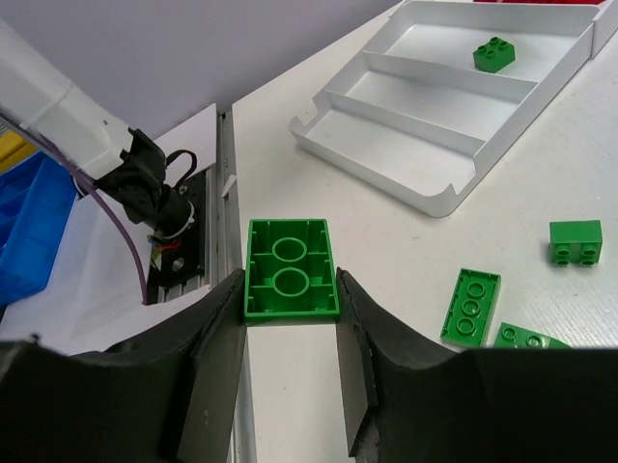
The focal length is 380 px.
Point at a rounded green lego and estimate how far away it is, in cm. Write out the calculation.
Position in the image: (288, 250)
Edge pixels: (272, 249), (306, 249)
Apparent size = 306 - 272 = 34 px
Real size: about 1.3 cm
Depth = focal length * real size / apparent size = 380 * 1.3 / 34 = 14.5 cm
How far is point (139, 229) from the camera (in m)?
0.626
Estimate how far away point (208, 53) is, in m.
0.679
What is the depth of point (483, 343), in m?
0.291
